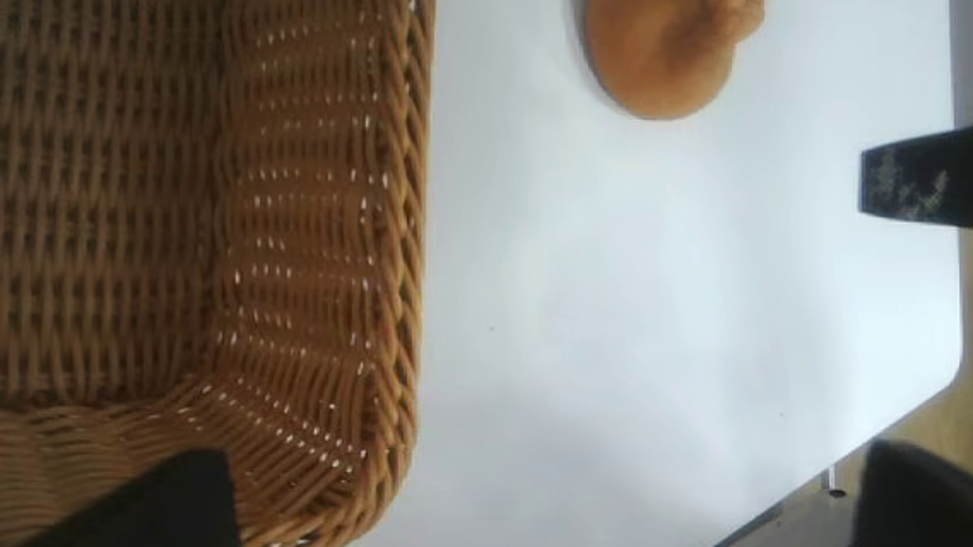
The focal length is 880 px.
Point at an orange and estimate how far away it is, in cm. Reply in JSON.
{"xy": [667, 23], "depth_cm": 39.8}
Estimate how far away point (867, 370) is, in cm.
63.1
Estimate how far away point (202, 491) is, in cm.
11.2
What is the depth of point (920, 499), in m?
0.107
